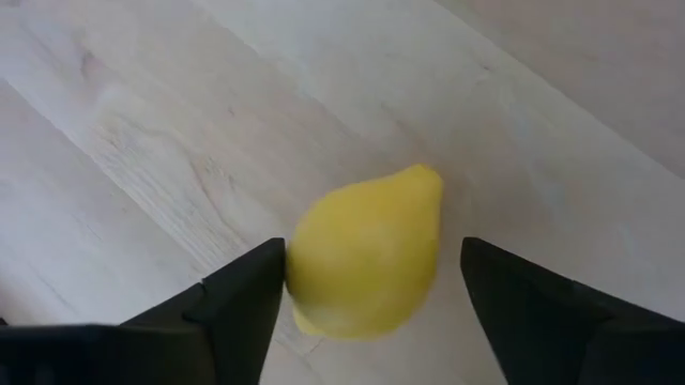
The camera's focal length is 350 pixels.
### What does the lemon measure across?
Approx. 4.4 cm

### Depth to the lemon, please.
Approx. 9.3 cm

